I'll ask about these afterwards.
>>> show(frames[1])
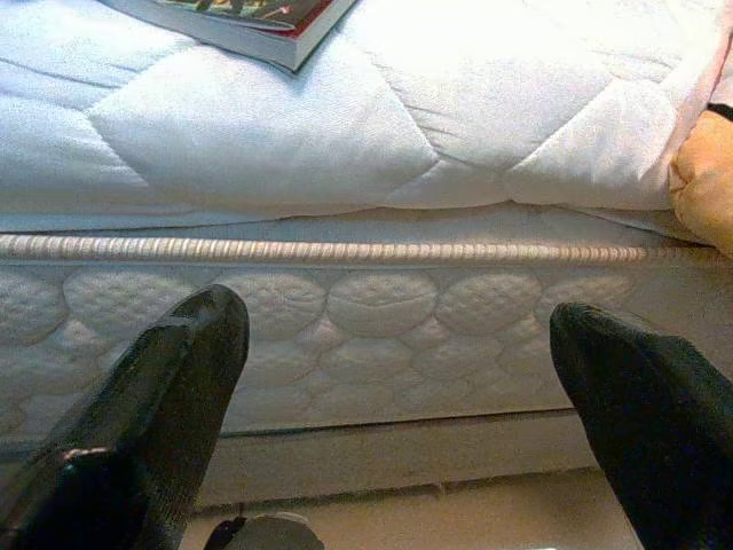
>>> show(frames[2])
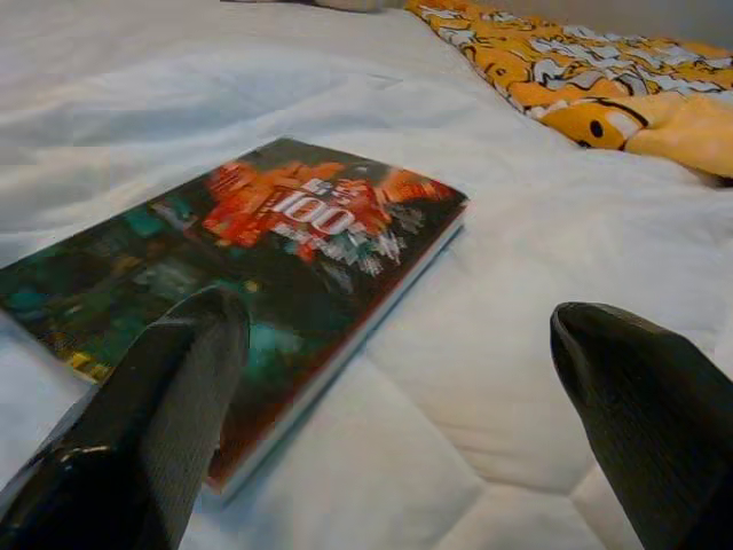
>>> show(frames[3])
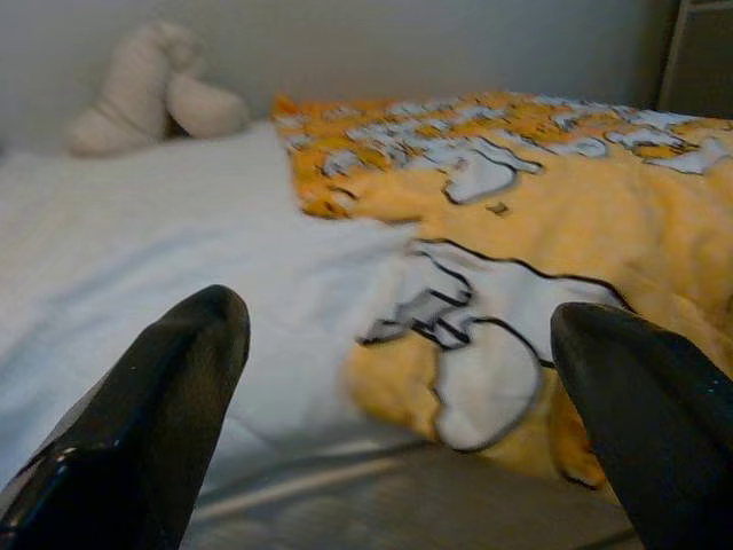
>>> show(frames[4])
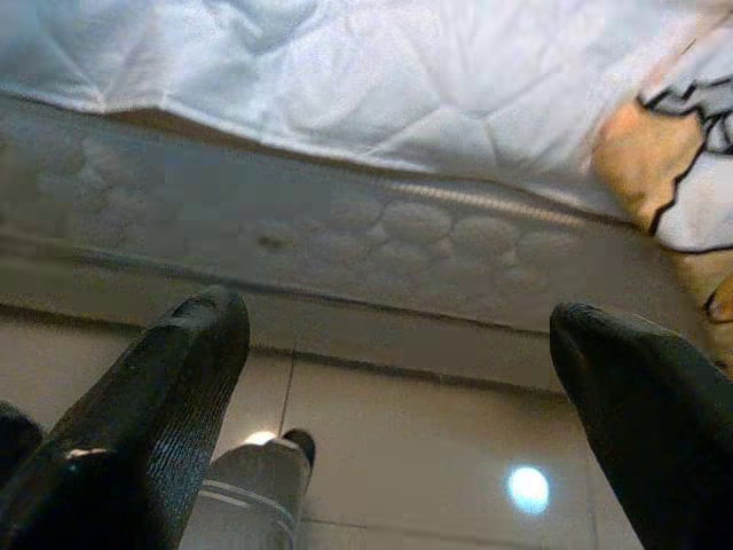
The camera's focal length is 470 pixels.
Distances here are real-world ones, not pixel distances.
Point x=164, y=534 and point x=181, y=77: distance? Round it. about 14 in
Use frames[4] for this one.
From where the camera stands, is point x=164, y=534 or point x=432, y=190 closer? point x=164, y=534
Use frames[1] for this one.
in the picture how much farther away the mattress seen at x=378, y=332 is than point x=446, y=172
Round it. about 3 in
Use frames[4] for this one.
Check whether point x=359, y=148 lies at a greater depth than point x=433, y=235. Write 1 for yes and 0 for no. 0
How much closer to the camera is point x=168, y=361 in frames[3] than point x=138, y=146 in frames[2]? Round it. 9 in
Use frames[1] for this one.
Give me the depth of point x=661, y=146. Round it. about 9 in
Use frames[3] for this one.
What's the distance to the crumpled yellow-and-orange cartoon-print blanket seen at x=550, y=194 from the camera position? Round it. about 20 in
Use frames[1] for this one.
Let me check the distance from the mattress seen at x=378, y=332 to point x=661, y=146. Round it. about 7 in
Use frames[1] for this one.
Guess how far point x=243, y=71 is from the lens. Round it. about 7 in
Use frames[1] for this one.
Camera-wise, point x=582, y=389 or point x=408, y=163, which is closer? point x=582, y=389
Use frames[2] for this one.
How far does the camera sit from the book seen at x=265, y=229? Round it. about 10 in
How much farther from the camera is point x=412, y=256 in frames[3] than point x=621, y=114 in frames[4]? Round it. 4 in
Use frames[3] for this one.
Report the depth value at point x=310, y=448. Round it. about 15 in
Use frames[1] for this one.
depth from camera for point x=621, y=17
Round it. about 9 in
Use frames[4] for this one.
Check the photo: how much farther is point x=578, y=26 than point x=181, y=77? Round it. about 2 in
